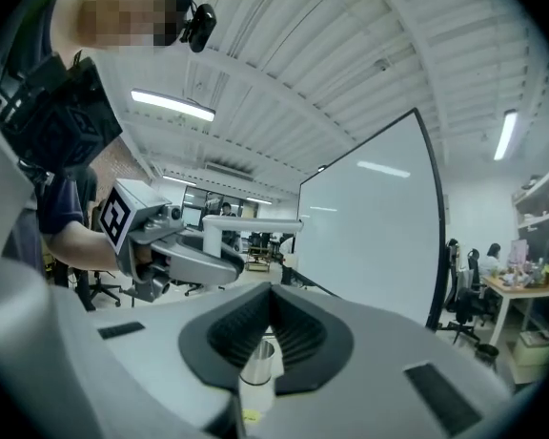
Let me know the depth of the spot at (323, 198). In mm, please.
1060
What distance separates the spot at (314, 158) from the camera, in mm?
3047
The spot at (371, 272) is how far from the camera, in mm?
578
